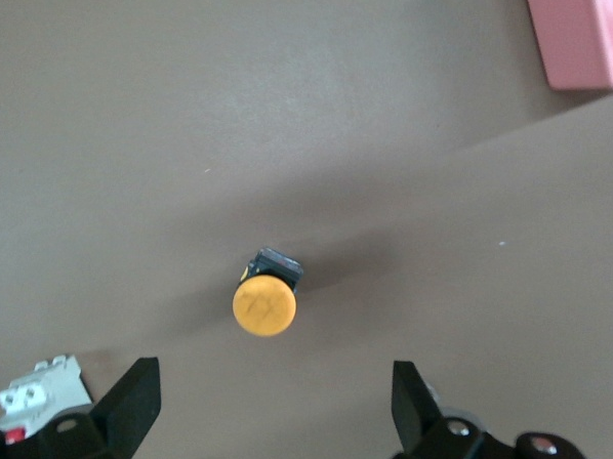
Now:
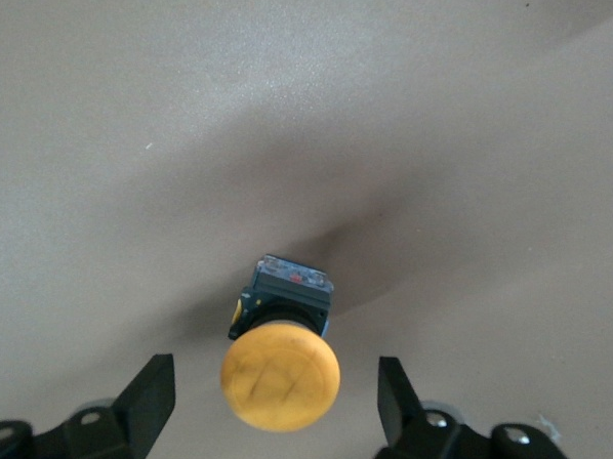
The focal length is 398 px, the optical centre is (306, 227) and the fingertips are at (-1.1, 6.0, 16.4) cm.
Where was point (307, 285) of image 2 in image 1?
[287, 267]
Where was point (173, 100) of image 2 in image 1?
[225, 147]
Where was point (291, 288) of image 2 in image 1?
[278, 266]
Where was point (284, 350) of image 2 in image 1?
[268, 289]
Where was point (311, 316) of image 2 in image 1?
[286, 282]
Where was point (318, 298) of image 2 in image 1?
[293, 275]
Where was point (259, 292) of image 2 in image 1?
[259, 264]
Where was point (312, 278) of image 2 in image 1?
[291, 264]
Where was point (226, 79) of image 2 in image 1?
[259, 140]
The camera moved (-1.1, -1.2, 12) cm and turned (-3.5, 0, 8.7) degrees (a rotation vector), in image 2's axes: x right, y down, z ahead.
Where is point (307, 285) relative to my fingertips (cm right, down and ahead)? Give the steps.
In image 1: (287, 267)
Lens distortion: small
With the camera's turn undone = (287, 267) rotated by (3.5, 0, -8.7) degrees = (291, 245)
Parallax in y = 245 - 285 = -40 px
Pixels from centre = 245 - 227 = 18 px
Depth = (focal length * move down - pixels from centre * move ahead) / parallax = (398 * (-1.2) - 18 * 12) / (-40) = (-477.6 - 216) / (-40) = -693.6 / (-40) = 17.3 cm
Right of the camera = (x - centre x) * depth / focal length = (307 - 306) * 17.3 / 398 = 0.0 cm
Down from the camera = (y - centre y) * depth / focal length = (285 - 227) * 17.3 / 398 = 2.5 cm
Offset = (right, down, depth) - fingertips = (0.0, 2.5, 17.3) - (-1.1, 6.0, 16.4) = (1.1, -3.5, 0.9) cm
Would the fingertips close on that exact spot? no
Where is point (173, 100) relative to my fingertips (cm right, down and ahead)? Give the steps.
In image 1: (225, 147)
Lens distortion: small
With the camera's turn undone = (225, 147) rotated by (3.5, 0, -8.7) degrees = (211, 135)
Parallax in x = 211 - 173 = 38 px
Pixels from centre = 211 - 306 = -95 px
Depth = (focal length * move right - pixels from centre * move ahead) / parallax = (398 * (-1.1) - (-95) * 12) / 38 = (-437.8 - (-1140)) / 38 = 702.2 / 38 = 18.5 cm
Right of the camera = (x - centre x) * depth / focal length = (173 - 306) * 18.5 / 398 = -6.2 cm
Down from the camera = (y - centre y) * depth / focal length = (100 - 227) * 18.5 / 398 = -5.9 cm
Offset = (right, down, depth) - fingertips = (-6.2, -5.9, 18.5) - (-1.1, 6.0, 16.4) = (-5.1, -11.9, 2.1) cm
Would the fingertips close on that exact spot? no
